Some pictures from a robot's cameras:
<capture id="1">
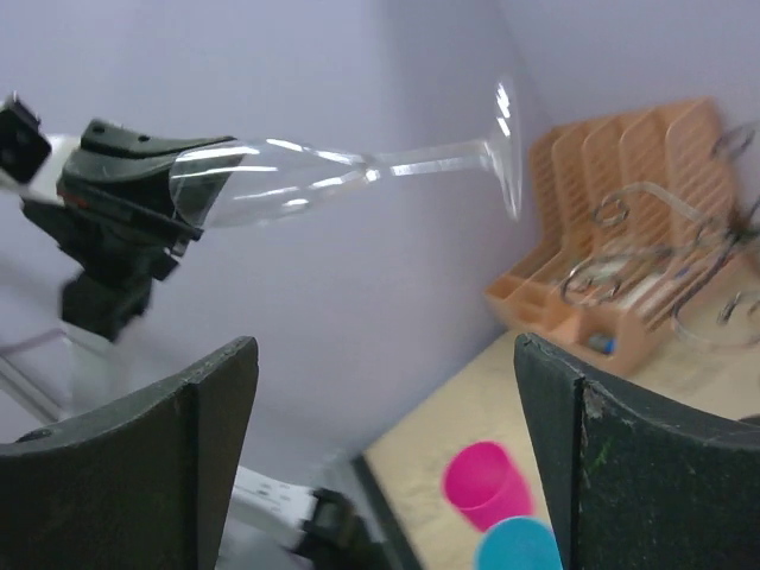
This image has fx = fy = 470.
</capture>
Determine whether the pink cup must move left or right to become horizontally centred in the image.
Left.
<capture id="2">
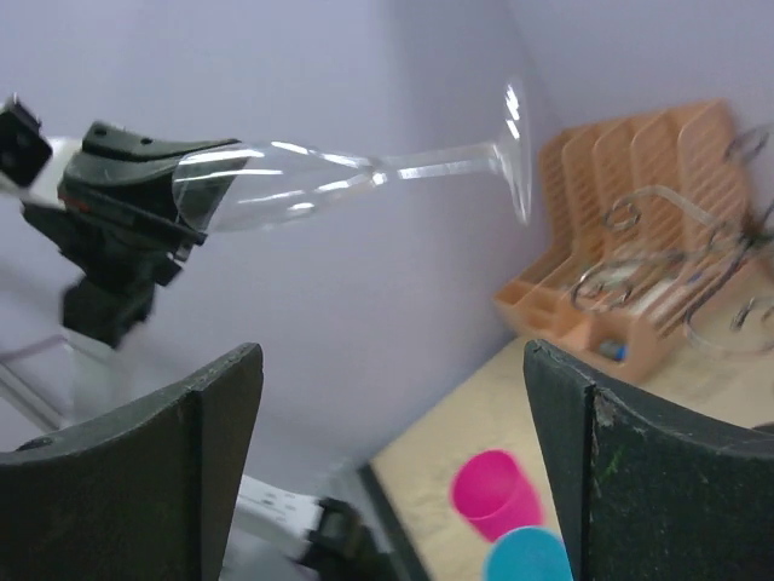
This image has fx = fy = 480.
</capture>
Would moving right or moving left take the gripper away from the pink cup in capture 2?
Left.
